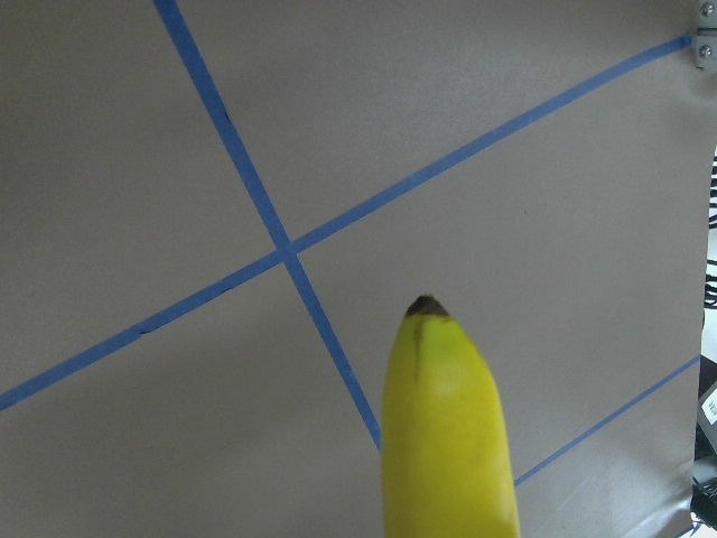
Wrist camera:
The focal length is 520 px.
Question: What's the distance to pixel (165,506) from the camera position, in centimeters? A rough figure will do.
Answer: About 39 centimeters

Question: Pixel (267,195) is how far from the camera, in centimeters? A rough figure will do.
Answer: About 32 centimeters

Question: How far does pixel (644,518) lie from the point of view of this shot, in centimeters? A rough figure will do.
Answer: About 77 centimeters

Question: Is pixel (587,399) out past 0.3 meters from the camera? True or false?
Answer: True

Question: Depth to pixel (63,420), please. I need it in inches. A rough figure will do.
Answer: About 13 inches

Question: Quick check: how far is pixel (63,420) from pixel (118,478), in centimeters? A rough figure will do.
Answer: About 6 centimeters

